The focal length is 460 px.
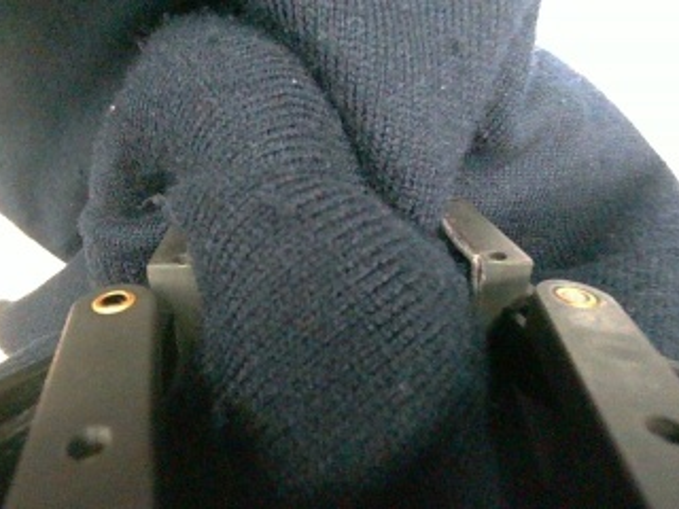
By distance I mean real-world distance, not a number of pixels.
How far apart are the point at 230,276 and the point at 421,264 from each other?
0.097ft

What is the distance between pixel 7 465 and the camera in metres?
0.060

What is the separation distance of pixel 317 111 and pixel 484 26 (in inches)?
1.41

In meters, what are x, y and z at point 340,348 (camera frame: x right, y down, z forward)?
(0.000, 0.014, 0.068)

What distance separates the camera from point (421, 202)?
8.5 cm

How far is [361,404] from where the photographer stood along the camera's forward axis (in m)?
0.067

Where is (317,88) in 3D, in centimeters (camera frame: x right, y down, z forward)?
(-0.4, -2.9, 7.9)

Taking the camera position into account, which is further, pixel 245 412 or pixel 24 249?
pixel 24 249

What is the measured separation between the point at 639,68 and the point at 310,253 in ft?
1.062

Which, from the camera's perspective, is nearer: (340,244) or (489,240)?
(340,244)

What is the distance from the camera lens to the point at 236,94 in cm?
7.7

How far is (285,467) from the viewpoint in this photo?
65 mm

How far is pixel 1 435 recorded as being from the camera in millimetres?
60

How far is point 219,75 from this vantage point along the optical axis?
0.078 meters

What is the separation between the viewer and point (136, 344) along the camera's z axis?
63 millimetres

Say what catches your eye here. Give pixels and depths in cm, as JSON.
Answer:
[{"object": "garment", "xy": [325, 319], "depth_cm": 6.8}]

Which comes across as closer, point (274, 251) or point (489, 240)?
point (274, 251)

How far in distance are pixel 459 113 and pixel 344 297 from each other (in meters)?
0.043
